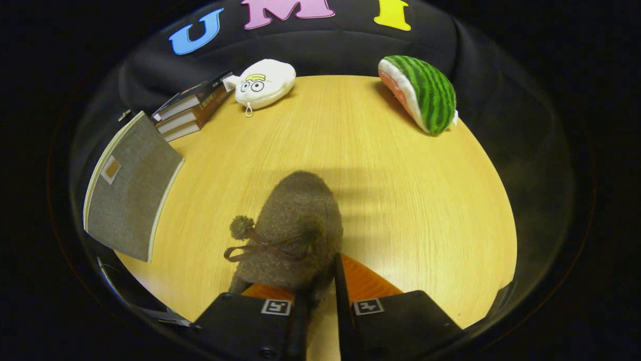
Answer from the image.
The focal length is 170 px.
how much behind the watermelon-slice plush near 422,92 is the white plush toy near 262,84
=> 101 mm.
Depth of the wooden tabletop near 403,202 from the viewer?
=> 197 mm.
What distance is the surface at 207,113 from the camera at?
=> 381 mm.
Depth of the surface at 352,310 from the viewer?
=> 58 mm.
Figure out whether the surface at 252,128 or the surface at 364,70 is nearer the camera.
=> The surface at 252,128.
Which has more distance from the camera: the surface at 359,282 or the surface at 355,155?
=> The surface at 355,155.
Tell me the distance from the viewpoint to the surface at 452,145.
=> 253 mm.
